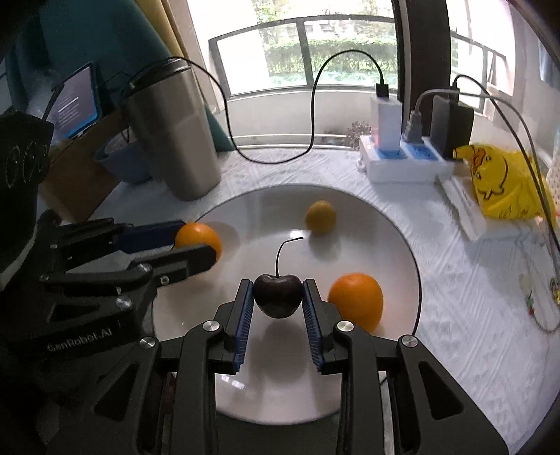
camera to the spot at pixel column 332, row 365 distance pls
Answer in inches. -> 2.6 in.
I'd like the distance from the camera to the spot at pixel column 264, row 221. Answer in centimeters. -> 18.9 cm.
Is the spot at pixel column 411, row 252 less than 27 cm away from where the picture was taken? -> Yes.
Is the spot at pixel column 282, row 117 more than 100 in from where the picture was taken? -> No.
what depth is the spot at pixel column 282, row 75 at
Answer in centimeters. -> 143.5 cm.
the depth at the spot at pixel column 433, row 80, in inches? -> 7.2 in.
